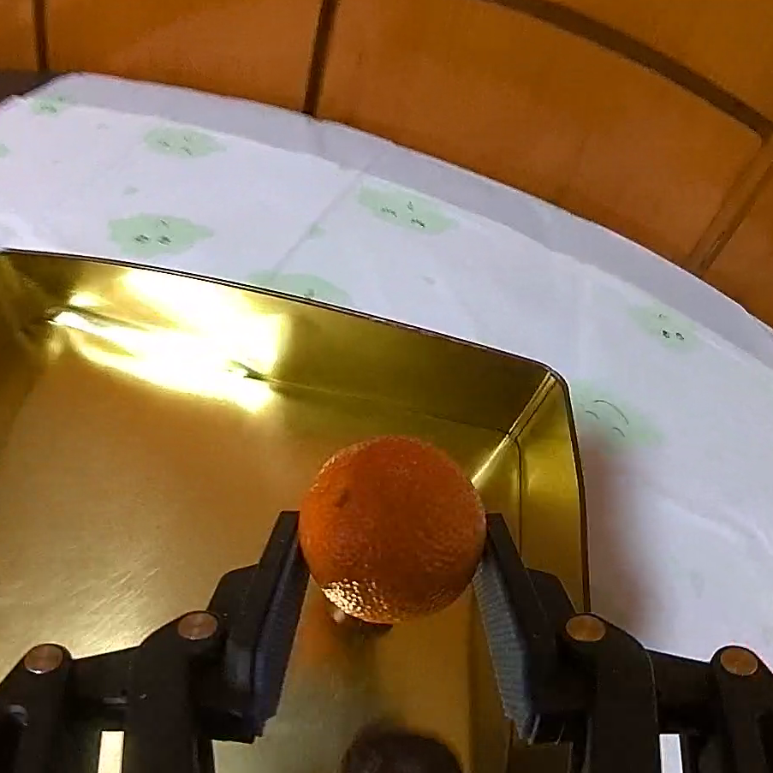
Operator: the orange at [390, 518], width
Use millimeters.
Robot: 37 mm
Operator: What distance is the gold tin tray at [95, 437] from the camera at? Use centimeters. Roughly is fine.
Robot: 20 cm
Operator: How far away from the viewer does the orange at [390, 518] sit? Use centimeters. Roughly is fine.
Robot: 10 cm
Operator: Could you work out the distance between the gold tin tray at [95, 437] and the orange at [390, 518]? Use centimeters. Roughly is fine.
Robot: 16 cm
